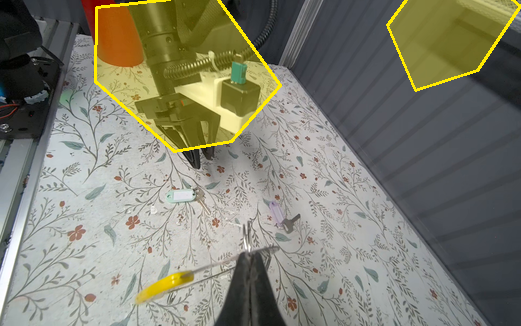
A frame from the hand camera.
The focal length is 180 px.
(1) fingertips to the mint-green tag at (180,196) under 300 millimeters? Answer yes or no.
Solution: Yes.
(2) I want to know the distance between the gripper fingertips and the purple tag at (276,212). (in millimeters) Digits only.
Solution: 269
